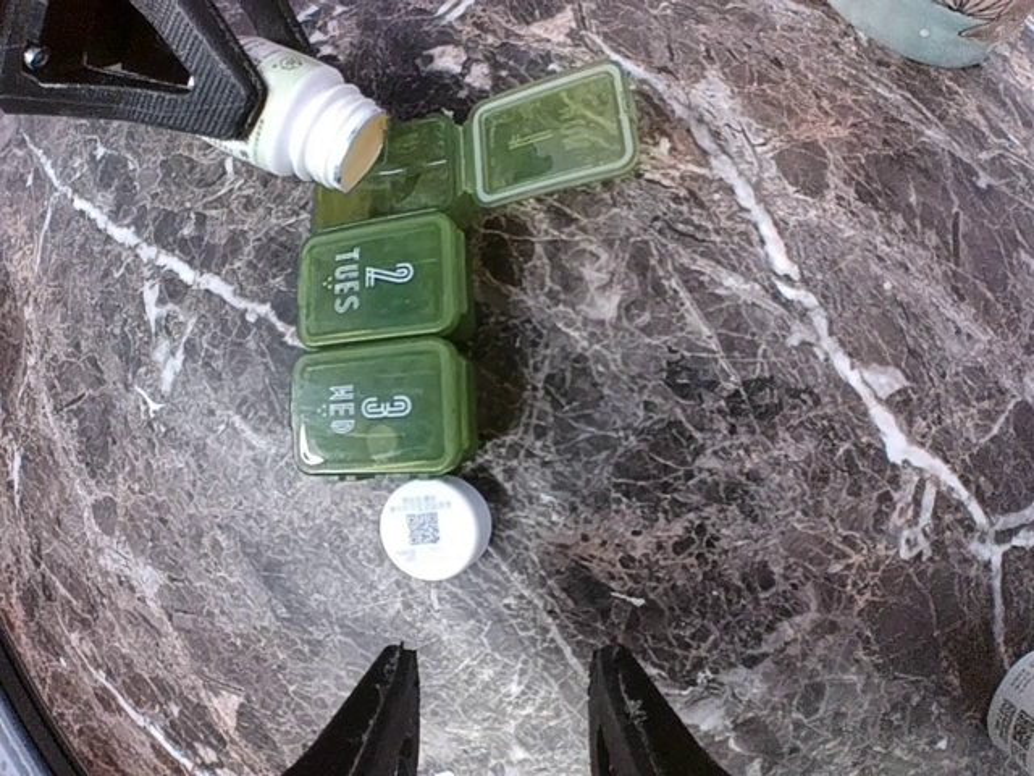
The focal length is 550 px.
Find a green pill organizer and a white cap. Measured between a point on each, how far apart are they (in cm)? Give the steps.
Green pill organizer: pixel (385, 408), depth: about 11.7 cm
White cap: pixel (437, 521), depth: about 12.8 cm
Gap across the image: about 2.9 cm
Depth gap = 12.8 - 11.7 = 1.1 cm
Distance = sqrt(gap across the image^2 + depth gap^2) = sqrt(2.9^2 + 1.1^2) = 3.1 cm
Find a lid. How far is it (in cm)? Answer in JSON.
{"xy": [558, 133], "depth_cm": 11.3}
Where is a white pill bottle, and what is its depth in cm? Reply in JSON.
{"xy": [317, 130], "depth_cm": 10.7}
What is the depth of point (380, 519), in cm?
14.3
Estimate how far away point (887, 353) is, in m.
0.117
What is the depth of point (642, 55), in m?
0.137
